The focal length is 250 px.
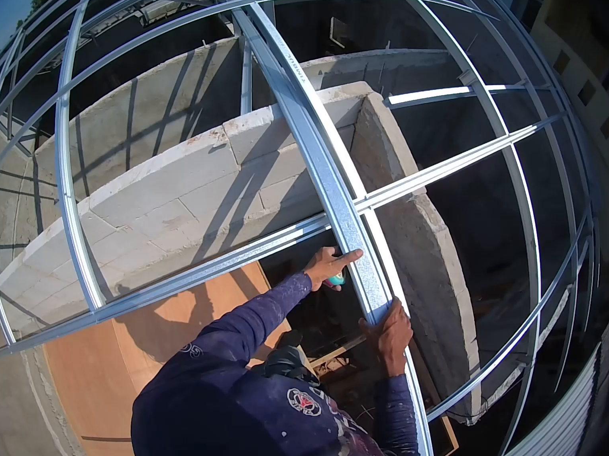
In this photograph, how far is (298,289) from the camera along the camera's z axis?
19.26 inches

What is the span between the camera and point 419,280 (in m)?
1.12

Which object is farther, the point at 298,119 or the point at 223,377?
the point at 298,119

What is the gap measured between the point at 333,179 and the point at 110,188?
31.06 inches

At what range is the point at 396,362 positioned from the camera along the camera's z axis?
419 mm

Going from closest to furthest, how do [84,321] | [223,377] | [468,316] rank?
[223,377], [84,321], [468,316]

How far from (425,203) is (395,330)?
61.7 centimetres

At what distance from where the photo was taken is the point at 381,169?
103.1 centimetres

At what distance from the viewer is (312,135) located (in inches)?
27.87

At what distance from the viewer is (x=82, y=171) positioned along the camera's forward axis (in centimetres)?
242.2

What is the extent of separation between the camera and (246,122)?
0.78m

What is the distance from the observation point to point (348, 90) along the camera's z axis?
2.777 feet

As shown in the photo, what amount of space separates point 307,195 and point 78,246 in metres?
1.14

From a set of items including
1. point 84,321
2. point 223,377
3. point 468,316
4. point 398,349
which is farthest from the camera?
point 468,316

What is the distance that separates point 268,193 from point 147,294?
779 millimetres

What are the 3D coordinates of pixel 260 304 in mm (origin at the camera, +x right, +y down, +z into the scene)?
(-82, 144, 440)

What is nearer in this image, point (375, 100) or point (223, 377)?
point (223, 377)

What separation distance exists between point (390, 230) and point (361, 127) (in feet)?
1.78

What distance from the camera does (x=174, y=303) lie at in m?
1.37

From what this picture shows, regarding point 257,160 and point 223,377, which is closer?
point 223,377

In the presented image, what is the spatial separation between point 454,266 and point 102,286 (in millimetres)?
1958

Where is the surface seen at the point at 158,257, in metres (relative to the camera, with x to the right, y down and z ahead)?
(-0.807, 0.170, 1.180)

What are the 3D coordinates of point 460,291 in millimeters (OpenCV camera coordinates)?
(660, 264, 851)
